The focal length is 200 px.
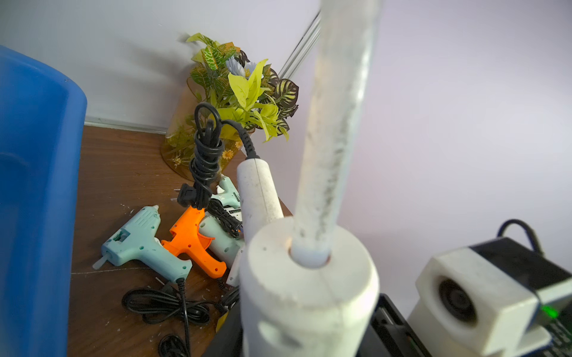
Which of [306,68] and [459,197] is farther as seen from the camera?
[306,68]

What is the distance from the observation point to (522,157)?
464 mm

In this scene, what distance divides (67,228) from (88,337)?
0.455 ft

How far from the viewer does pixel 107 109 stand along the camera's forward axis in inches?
15.96

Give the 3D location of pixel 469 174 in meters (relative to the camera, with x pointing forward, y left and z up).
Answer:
(0.508, -0.466, 0.045)

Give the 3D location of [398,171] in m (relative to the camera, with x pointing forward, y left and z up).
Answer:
(0.575, -0.321, 0.058)

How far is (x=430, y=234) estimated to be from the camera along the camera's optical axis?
0.56 metres

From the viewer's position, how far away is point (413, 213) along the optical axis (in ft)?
1.88

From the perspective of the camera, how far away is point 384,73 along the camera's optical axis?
0.56 meters

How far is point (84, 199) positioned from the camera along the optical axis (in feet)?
0.94

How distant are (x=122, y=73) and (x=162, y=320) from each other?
0.41 m

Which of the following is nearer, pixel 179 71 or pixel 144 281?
pixel 144 281

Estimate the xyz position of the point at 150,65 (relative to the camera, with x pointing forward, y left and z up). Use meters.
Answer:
(0.397, 0.269, 0.237)

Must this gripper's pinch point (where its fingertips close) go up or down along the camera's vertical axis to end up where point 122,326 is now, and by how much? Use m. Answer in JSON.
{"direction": "down", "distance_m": 0.096}

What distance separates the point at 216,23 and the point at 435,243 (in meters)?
0.74

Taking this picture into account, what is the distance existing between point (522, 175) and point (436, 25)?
39.6 cm

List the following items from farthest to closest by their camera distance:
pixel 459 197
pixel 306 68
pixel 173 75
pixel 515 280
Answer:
1. pixel 306 68
2. pixel 459 197
3. pixel 173 75
4. pixel 515 280

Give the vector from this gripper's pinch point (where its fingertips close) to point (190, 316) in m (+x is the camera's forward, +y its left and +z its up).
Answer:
(0.183, 0.133, -0.108)

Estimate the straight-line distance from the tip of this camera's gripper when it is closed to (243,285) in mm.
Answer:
45

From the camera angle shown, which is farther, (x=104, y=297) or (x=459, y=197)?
(x=459, y=197)

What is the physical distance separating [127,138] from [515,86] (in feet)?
2.79

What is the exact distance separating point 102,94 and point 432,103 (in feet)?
2.44

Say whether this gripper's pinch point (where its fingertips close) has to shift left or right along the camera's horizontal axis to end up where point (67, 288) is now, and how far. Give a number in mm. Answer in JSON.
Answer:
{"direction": "left", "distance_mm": 149}

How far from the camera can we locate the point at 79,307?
8.65 inches

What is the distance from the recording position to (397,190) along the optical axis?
58.1cm

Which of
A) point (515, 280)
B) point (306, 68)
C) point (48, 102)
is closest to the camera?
point (515, 280)

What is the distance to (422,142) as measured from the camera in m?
0.54
